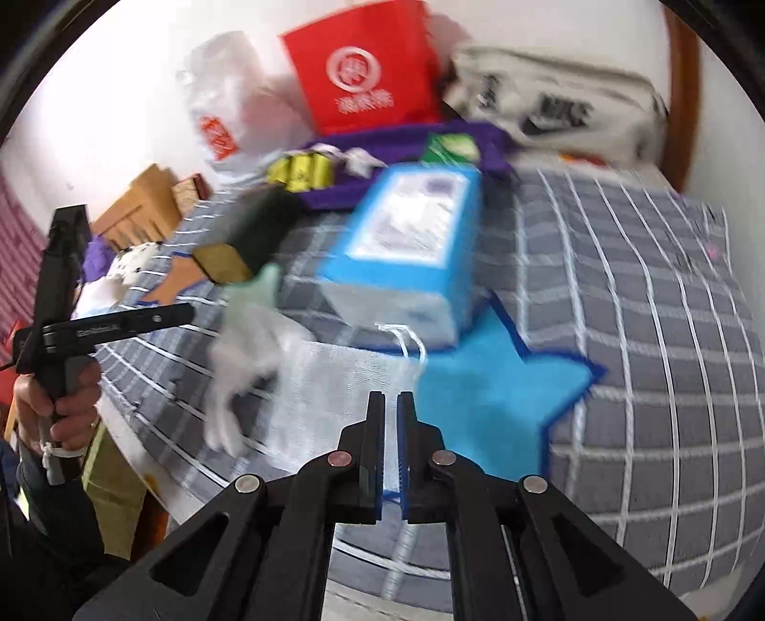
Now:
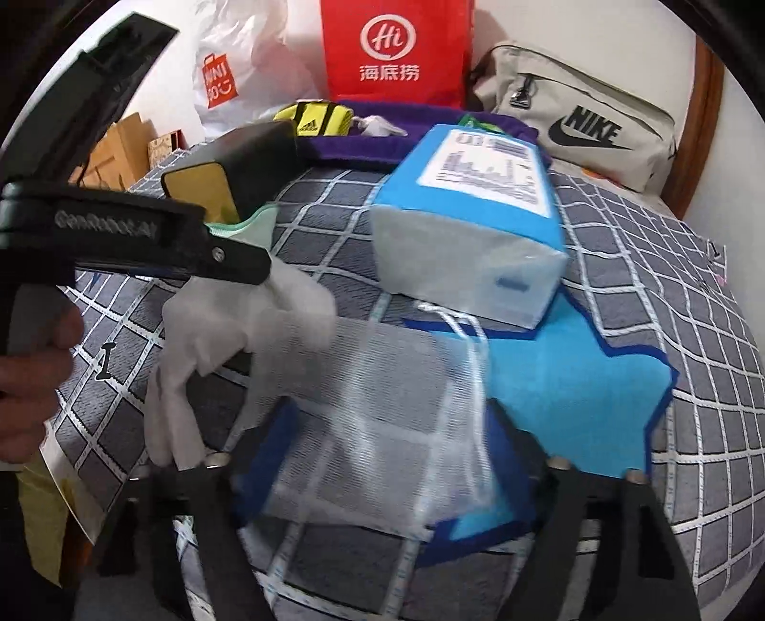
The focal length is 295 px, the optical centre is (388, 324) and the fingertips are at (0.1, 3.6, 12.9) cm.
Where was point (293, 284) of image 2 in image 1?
[284, 329]
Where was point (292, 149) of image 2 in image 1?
[286, 205]
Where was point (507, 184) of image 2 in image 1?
[415, 240]
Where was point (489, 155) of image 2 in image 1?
[417, 204]
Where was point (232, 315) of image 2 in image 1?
[251, 354]
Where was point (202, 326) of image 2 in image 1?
[235, 362]
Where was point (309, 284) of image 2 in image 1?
[296, 328]
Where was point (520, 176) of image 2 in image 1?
[437, 223]
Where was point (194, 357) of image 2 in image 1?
[232, 383]
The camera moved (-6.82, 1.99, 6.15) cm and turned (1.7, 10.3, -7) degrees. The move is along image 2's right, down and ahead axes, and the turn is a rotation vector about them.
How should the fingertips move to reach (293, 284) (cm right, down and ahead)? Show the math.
In image 1: (284, 329)
Lens distortion: small
With the camera's turn undone = (284, 329) rotated by (-1.7, -10.3, 7) degrees = (219, 321)
Disparity in x = 219 − 293 = -74 px
Pixels from centre = 219 − 388 = -169 px
Depth = (focal length × move right − pixels from centre × move ahead) / disparity = (295 × (-6.82) − (-169) × 6.15) / (-74) = (-2011.9 − (-1039.35)) / (-74) = -972.55 / (-74) = 13.1 cm
Right of the camera ≈ -4.4 cm
Down from the camera ≈ -1.9 cm
From the fingertips = (right, down, depth) − fingertips = (-4.4, -1.9, 13.1) − (0.1, 3.6, 12.9) = (-4.5, -5.5, 0.2) cm
Between the fingers? no
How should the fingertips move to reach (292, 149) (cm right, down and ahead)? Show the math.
In image 1: (286, 205)
Lens distortion: too large to triangulate
Estimated depth ≈ 23.8 cm
Right of the camera ≈ -9.3 cm
Down from the camera ≈ -17.0 cm
From the fingertips = (right, down, depth) − fingertips = (-9.3, -17.0, 23.8) − (0.1, 3.6, 12.9) = (-9.4, -20.6, 10.9) cm
Between the fingers? no
